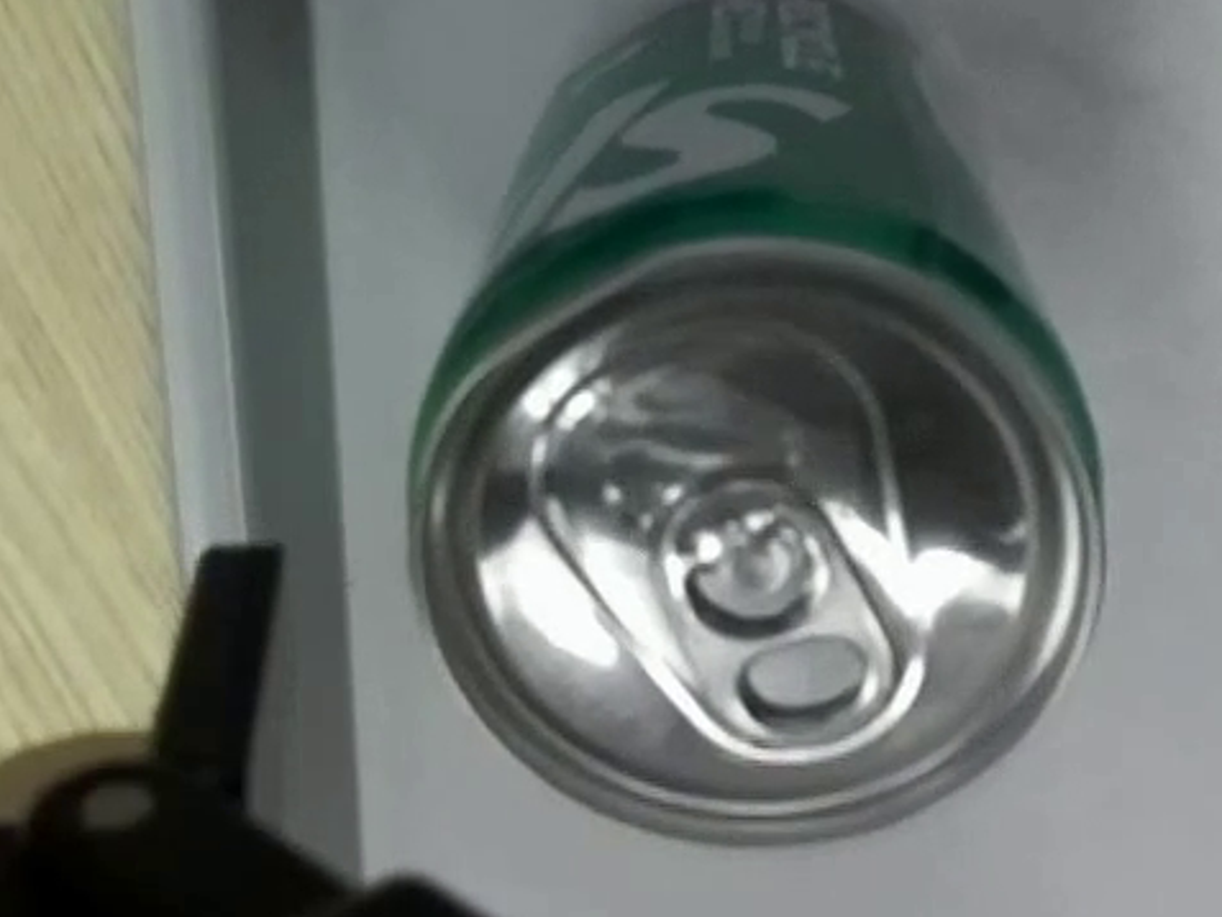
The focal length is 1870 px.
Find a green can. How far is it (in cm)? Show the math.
Position in the image: (762, 531)
Edges: (423, 594), (1028, 292)
Apparent size = √((1028 - 423)² + (594 - 292)²) = 676 px
Real size ≈ 5.4 cm
Distance from the camera = focal length · real size / apparent size = 1870 · 5.4 / 676 = 14.9 cm
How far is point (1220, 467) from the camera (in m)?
0.246
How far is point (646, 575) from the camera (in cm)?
15.0
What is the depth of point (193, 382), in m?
0.252
